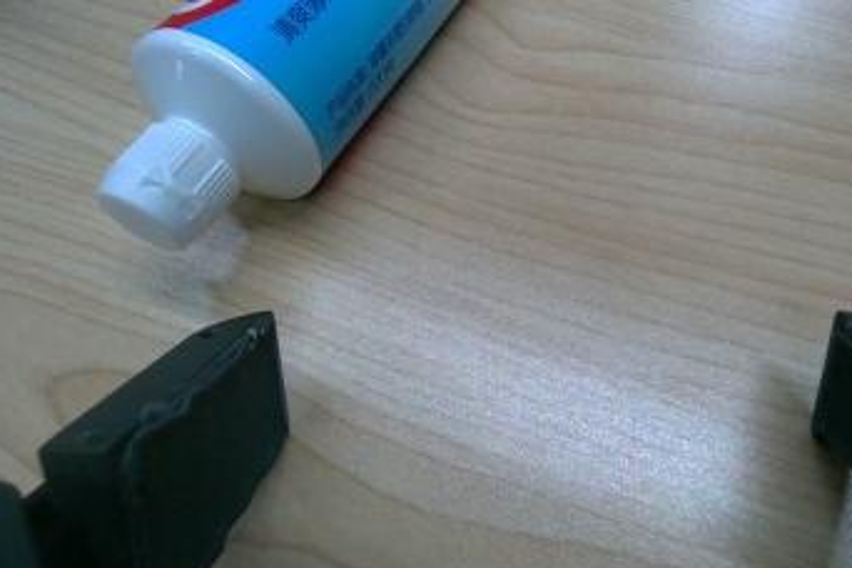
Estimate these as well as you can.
width of the cap? Tell me briefly.
The cap is approximately 0.021 m in width.
please estimate depth for the cap
Tell me briefly.
From the viewpoint of this photo, the cap is 0.090 m away.
